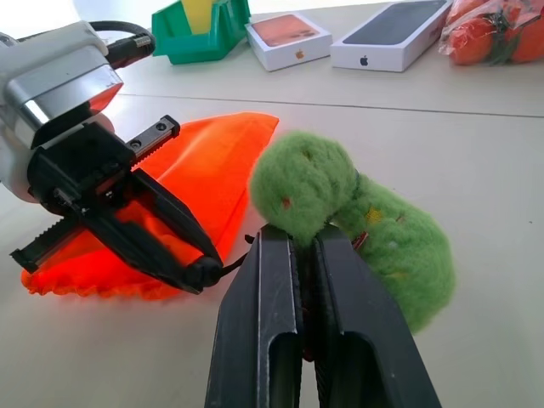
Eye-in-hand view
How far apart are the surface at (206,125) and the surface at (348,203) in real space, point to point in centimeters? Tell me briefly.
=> distance from the surface at (206,125) to the surface at (348,203) is roughly 22.6 cm
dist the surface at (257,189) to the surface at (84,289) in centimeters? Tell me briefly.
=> The distance from the surface at (257,189) to the surface at (84,289) is 17.1 cm.
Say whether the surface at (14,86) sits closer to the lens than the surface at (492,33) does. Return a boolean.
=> True
